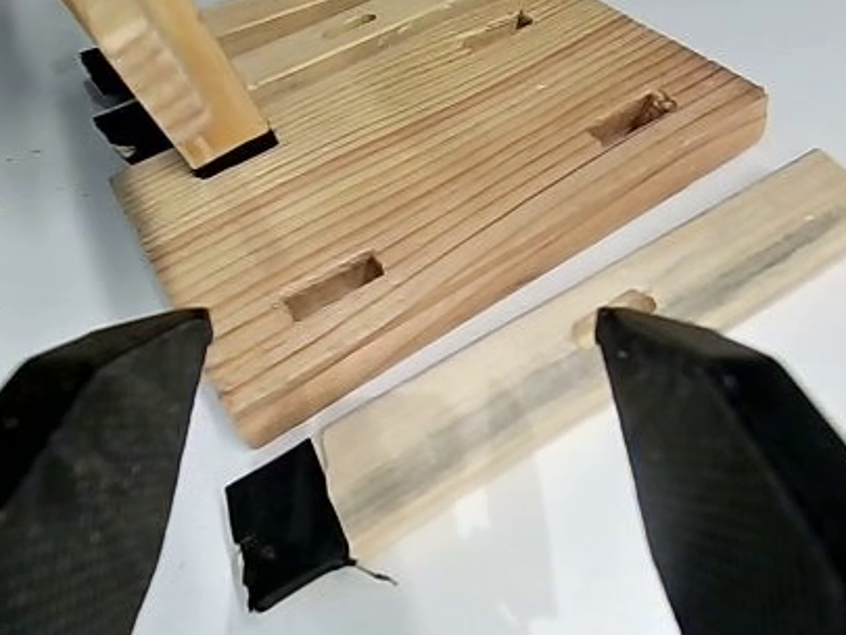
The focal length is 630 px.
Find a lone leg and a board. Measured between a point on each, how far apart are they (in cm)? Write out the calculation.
Lone leg: at (508, 410), depth ~ 17.3 cm
Board: at (462, 157), depth ~ 22.8 cm
Offset in the image plane ~ 8.1 cm
Depth offset = 22.8 - 17.3 = 5.5 cm
Total distance = sqrt(offset in the image plane**2 + depth offset**2) = sqrt(8.1**2 + 5.5**2) = 9.8 cm
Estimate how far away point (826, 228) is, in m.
0.198
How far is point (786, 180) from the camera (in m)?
0.207
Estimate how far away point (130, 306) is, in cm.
23.6
